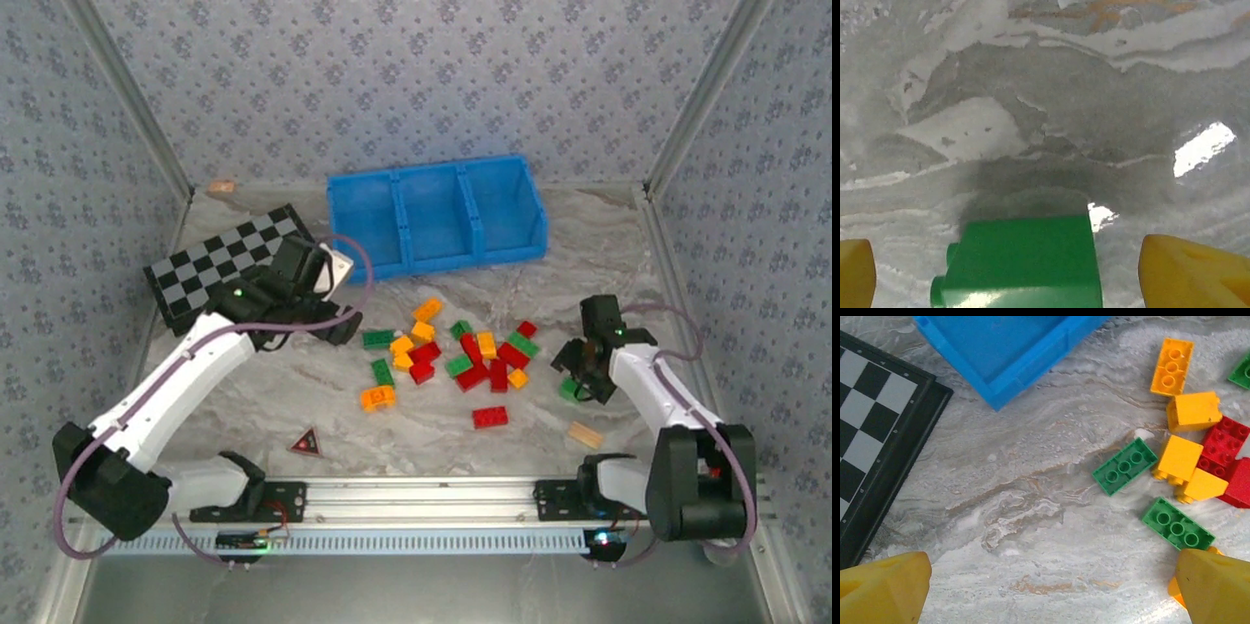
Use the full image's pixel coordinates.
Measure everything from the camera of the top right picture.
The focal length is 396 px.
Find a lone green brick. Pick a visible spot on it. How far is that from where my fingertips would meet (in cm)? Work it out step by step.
Where the fingertips would meet: pixel (1008, 256), depth ≈ 9.3 cm
Lone green brick: pixel (1022, 279), depth ≈ 9.4 cm
Forward = object depth − fingertip depth = 9.4 − 9.3 = 0.1 cm
Right of the fingertips ≈ 0.4 cm
Down from the fingertips ≈ 0.6 cm
Total distance = √(forward² + right² + down²) = √(0.1² + 0.4² + 0.6²) = 0.7 cm
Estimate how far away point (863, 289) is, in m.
0.088
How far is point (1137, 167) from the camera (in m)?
0.114
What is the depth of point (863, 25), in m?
0.114
